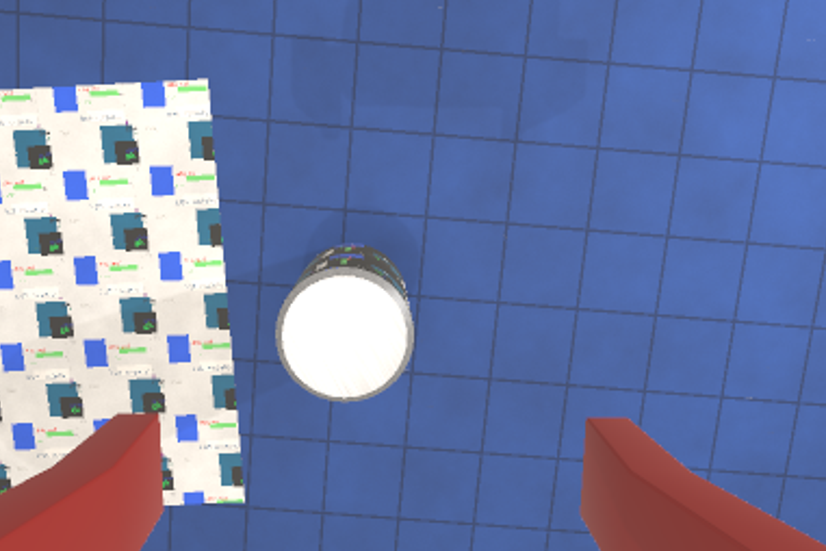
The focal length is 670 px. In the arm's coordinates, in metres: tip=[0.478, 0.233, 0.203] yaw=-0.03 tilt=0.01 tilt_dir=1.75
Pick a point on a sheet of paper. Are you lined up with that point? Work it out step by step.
Sheet of paper: pixel (72, 278)
Going straight down, the gripper lands at: (375, 280)
Offset right in the picture ≈ -0.208 m
Offset up in the picture ≈ -0.020 m
Picture right, in the arm's axes = (cos(yaw), sin(yaw)) = (cos(-0.03), sin(-0.03)) = (1.000, -0.030)
Picture up, in the arm's axes = (-sin(yaw), cos(yaw)) = (0.030, 1.000)
Move = offset right × picture right + offset up × picture up = -0.208 × (1.000, -0.030) + (-0.020) × (0.030, 1.000) = (-0.209, -0.014) m
Goal = tip + move = (0.478, 0.233) + (-0.209, -0.014) = (0.269, 0.219) m
Distance to move = √((-0.209)² + (-0.014)²) = 0.209 m
Lined up (within 0.02 m)? 0.209 ≥ 0.02, so no
